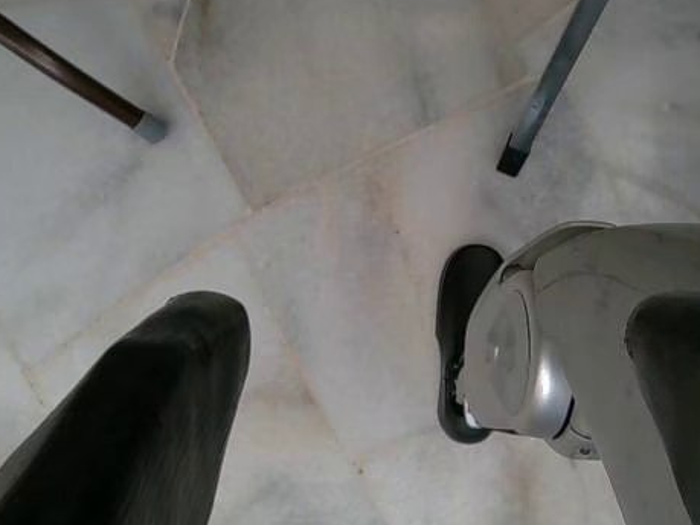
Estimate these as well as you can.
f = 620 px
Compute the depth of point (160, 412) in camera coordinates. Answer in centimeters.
6.7cm or so.
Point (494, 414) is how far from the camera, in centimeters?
That's 33.0cm.
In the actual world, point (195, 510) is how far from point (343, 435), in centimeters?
It comes to 54.3cm.
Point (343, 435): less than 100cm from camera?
yes
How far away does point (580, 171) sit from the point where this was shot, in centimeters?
Estimated at 57.3cm.
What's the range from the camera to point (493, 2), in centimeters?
Approximately 57.4cm.
